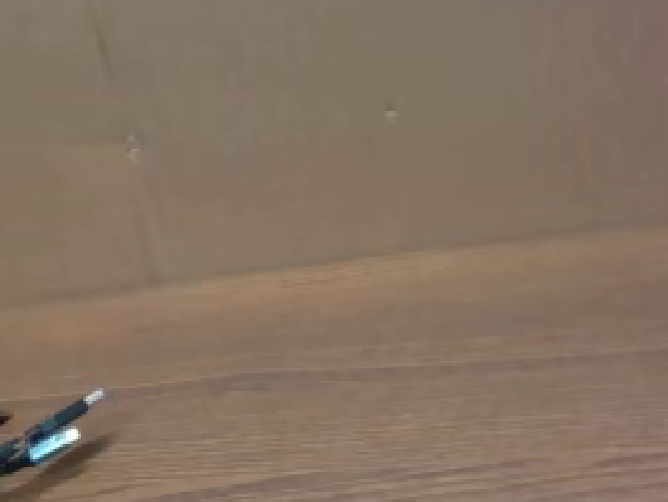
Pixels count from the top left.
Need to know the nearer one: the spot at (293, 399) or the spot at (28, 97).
the spot at (293, 399)

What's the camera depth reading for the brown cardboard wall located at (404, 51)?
approx. 58.2 cm

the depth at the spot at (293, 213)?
approx. 62.5 cm

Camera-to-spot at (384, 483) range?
approx. 39.2 cm

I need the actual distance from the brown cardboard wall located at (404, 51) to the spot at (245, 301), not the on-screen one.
approx. 20.4 cm

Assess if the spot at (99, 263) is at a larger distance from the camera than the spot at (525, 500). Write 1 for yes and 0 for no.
1

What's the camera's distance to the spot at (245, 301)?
approx. 59.3 cm

